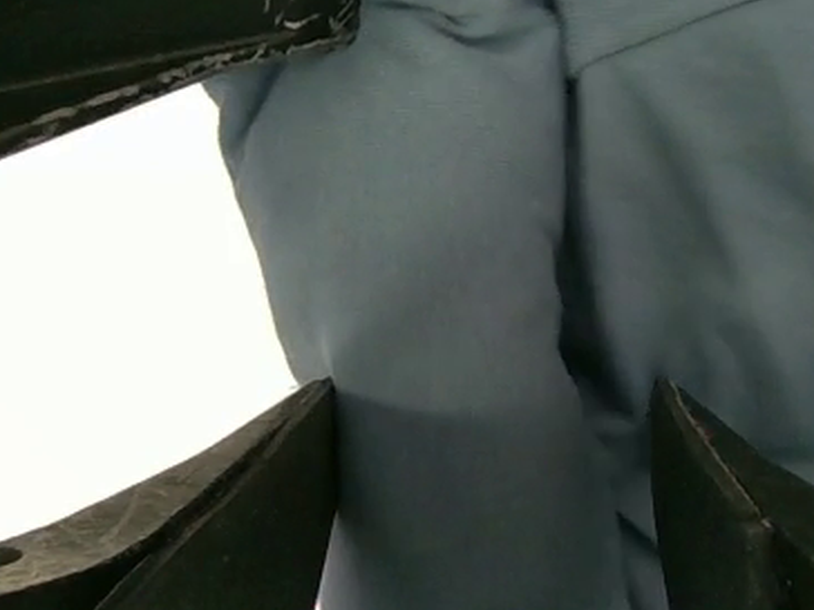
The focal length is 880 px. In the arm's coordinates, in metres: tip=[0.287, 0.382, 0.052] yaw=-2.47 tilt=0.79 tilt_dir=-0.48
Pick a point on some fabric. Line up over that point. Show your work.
Fabric: at (792, 92)
Spot straight below the gripper: (494, 408)
Offset right in the image ≈ 0.045 m
Offset up in the image ≈ 0.052 m
Image right, in the arm's axes = (cos(yaw), sin(yaw)) = (cos(-2.47), sin(-2.47)) = (-0.783, -0.622)
Image up, in the arm's axes = (-sin(yaw), cos(yaw)) = (0.622, -0.783)
Move = offset right * image right + offset up * image up = 0.045 * (-0.783, -0.622) + 0.052 * (0.622, -0.783) = (-0.003, -0.069) m
Target = tip + move = (0.287, 0.382) + (-0.003, -0.069) = (0.284, 0.313) m
Length of the move = sqrt((-0.003)^2 + (-0.069)^2) = 0.069 m
Lined up before moving (within 0.02 m)? 0.069 >= 0.02, so no
